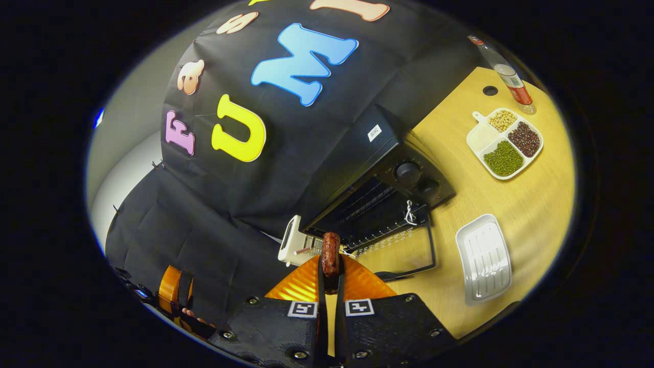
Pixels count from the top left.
Does the electric oven @ <378, 168> fall at a range of less than 44 cm from the camera?
=> yes
Distance of the small brown sausage @ <330, 254> from the lens?
=> 11.1 cm
I'd like the distance from the camera to the surface at <229, 169>.
=> 73.0 cm
i need the depth for the surface at <401, 72>
=> 33.7 cm
Tell me by how much the surface at <276, 268> is farther from the camera than the surface at <306, 301>.
=> 91.7 cm
What depth does the camera see the surface at <318, 157> at?
=> 63.3 cm
Let me know the depth of the surface at <425, 268>.
=> 21.9 cm
Range to the surface at <370, 122>?
=> 31.2 cm
